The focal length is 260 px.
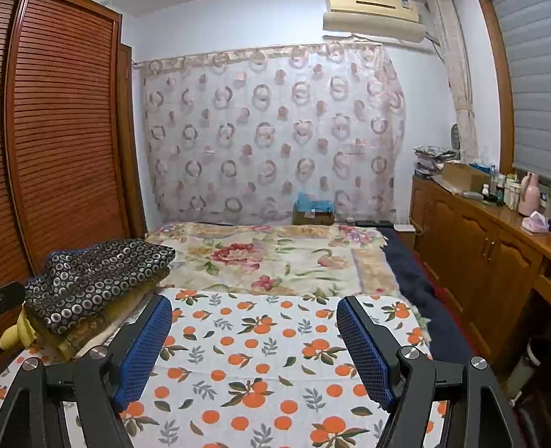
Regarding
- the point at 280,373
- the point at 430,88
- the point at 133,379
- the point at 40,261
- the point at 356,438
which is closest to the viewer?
the point at 133,379

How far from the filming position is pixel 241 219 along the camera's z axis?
7.125ft

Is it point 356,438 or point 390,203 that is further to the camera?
point 390,203

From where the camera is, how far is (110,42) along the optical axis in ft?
3.23

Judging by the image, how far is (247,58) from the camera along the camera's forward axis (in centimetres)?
188.9

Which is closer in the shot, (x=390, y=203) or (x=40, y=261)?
(x=40, y=261)

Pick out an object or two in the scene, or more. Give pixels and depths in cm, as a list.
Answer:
- long wooden cabinet [481,239]: 111.7 cm
- big brown wardrobe [43,120]: 70.2 cm

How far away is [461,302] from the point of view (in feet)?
3.92

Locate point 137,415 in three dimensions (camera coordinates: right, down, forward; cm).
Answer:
(-16.2, 23.3, 23.0)

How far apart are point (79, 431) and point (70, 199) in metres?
1.07

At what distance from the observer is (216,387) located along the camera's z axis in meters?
0.30

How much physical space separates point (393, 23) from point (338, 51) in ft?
1.83

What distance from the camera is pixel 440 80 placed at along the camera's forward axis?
184.8cm

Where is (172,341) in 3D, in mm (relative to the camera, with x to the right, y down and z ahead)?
(-167, 194, 387)

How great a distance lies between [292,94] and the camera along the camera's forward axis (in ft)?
6.41

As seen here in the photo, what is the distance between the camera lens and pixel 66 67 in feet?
2.45

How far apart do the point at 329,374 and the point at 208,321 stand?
23.7 cm

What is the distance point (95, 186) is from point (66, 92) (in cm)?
50.9
